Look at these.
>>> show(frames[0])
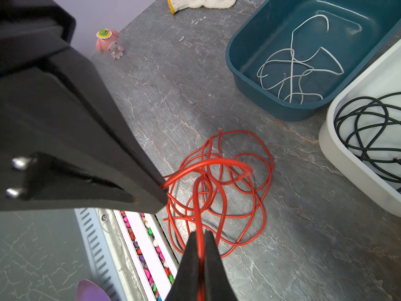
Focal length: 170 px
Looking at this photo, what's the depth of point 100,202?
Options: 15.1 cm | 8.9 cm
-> 8.9 cm
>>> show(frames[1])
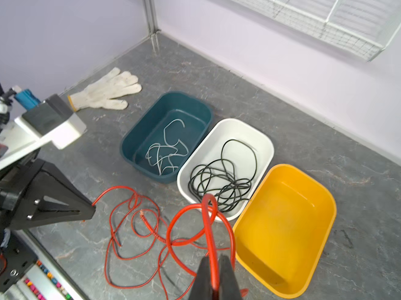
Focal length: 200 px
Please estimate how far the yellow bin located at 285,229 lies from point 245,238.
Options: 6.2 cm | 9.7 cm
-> 9.7 cm
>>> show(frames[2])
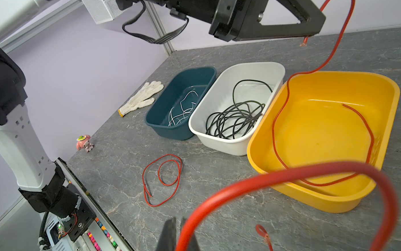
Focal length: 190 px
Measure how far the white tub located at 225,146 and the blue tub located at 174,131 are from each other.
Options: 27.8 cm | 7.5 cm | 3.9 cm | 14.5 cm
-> 14.5 cm
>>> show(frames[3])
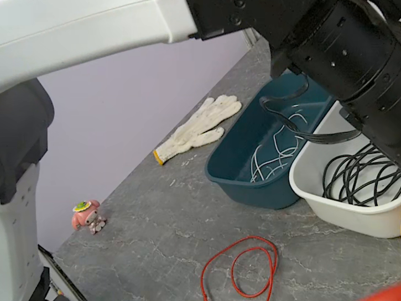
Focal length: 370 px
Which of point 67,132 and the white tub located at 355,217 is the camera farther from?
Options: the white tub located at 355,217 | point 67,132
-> point 67,132
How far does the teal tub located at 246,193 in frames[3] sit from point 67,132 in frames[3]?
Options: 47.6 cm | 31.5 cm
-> 47.6 cm
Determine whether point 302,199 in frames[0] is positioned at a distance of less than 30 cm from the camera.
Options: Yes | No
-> Yes
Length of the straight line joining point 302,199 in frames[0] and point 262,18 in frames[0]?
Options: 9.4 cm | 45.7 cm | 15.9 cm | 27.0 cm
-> 27.0 cm
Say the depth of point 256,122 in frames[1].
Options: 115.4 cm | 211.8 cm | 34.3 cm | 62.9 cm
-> 62.9 cm
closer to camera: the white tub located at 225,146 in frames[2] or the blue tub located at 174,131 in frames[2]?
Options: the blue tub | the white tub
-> the white tub
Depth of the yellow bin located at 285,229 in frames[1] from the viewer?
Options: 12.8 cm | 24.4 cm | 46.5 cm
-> 46.5 cm
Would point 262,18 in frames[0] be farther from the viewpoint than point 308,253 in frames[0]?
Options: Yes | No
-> Yes
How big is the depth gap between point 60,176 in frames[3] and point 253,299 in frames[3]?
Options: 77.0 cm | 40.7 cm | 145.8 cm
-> 40.7 cm
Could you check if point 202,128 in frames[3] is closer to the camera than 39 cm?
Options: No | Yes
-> No
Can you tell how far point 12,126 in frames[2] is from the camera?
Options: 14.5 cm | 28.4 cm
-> 28.4 cm
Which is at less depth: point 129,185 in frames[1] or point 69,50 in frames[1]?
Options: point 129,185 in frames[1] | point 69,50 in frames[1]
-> point 129,185 in frames[1]
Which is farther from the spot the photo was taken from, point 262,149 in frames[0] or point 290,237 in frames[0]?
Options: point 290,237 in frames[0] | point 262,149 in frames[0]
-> point 262,149 in frames[0]
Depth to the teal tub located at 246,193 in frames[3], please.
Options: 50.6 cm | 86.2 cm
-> 50.6 cm
